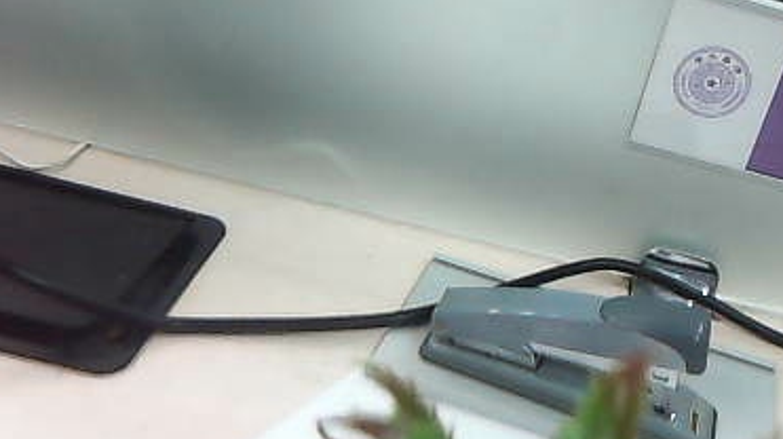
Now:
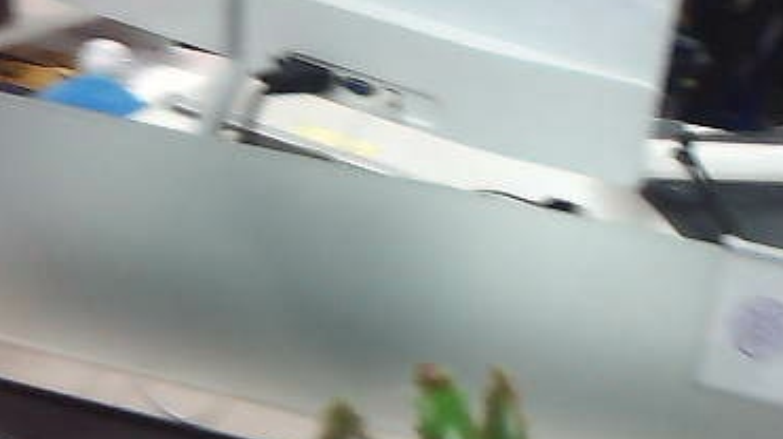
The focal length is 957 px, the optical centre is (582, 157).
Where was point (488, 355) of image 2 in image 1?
[394, 106]
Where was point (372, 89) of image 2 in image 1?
out of view
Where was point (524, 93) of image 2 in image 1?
out of view
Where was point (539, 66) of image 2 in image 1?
out of view
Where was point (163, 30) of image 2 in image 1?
out of view
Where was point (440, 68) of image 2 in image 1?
out of view
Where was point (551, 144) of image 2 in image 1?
out of view
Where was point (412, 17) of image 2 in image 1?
out of view
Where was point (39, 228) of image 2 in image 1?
out of view
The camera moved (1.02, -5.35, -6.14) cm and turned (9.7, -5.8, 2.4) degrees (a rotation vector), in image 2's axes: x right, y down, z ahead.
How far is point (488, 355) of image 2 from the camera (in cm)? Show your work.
In image 1: (394, 106)
Lens distortion: small
With the camera's turn undone = (394, 106) rotated by (-9.7, 5.8, -2.4) degrees = (494, 274)
Disparity in y = 274 − 355 = -81 px
Pixels from centre = 274 − 157 = 117 px
Depth = (focal length × move down − pixels from centre × move ahead) ÷ disparity = (957 × (-5.35) − 117 × (-6.14)) ÷ (-81) = (-5119.95 − (-718.38)) ÷ (-81) = -4401.57 ÷ (-81) = 54.3 cm
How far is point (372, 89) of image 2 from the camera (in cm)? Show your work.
In image 1: out of view, so can't triangulate
Depth ≈ 66.6 cm
